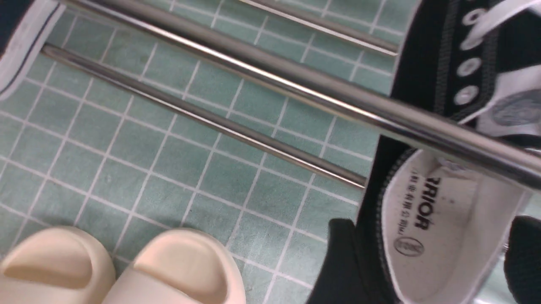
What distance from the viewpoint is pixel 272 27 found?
371 mm

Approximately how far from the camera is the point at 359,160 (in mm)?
337

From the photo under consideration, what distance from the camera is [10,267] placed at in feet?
1.06

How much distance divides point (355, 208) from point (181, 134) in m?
0.18

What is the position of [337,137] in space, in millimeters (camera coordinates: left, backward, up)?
(-53, -344, 19)

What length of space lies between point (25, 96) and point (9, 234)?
0.14 metres

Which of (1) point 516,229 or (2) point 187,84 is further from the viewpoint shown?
(2) point 187,84

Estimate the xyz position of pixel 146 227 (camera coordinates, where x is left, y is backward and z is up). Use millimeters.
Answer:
(121, -353, -63)

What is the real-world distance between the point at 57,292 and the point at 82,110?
17.5 centimetres

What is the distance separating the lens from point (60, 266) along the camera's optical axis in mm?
331

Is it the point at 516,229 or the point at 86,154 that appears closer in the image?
the point at 516,229

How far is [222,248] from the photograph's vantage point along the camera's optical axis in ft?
1.05

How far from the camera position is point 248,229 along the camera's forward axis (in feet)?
1.11

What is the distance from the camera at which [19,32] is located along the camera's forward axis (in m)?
0.29

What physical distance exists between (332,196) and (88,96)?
262 mm

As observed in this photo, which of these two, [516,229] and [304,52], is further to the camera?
[304,52]

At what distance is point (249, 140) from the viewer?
0.35m

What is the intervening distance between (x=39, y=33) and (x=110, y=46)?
88mm

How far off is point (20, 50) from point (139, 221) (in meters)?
0.17

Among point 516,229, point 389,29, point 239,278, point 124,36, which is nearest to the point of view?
point 516,229

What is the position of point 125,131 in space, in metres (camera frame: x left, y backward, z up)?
(0.148, -0.374, 0.027)

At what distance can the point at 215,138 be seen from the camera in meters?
0.36

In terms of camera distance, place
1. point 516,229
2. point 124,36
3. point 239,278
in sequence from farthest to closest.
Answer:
point 124,36 → point 239,278 → point 516,229
